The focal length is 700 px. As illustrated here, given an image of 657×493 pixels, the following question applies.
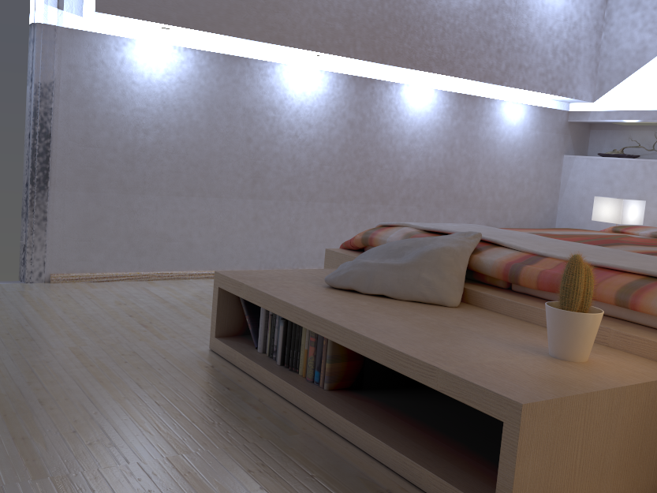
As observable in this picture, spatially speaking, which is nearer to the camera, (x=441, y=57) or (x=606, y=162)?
(x=441, y=57)

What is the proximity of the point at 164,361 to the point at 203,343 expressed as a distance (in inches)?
11.4

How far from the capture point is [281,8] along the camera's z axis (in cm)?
388

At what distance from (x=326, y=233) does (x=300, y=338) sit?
2291 mm

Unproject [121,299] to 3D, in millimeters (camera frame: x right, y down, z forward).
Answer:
(-1007, 257, 3396)

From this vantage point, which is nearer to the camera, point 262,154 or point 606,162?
point 262,154

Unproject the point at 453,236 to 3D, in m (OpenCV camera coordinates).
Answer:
(0.47, -0.04, 2.61)

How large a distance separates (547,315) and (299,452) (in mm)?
735

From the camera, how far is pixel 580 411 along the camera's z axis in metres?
1.54

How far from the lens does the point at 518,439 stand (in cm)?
144

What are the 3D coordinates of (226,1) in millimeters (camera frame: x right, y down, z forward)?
(-544, -1307, 3695)

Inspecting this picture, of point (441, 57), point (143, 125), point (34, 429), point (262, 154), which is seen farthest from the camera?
point (441, 57)

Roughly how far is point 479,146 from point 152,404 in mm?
3724

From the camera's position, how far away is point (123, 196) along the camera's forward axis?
3.77 metres

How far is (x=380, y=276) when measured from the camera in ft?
7.98

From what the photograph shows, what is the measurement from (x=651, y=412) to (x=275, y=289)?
3.95 feet

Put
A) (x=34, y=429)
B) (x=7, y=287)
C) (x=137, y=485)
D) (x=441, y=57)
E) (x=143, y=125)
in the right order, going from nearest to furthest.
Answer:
(x=137, y=485), (x=34, y=429), (x=7, y=287), (x=143, y=125), (x=441, y=57)

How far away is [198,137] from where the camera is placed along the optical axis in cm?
396

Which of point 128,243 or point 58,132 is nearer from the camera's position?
point 58,132

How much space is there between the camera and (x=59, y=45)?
3.47 meters

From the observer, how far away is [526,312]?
2.23m

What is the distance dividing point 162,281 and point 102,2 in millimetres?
1502

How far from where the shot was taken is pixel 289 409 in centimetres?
213
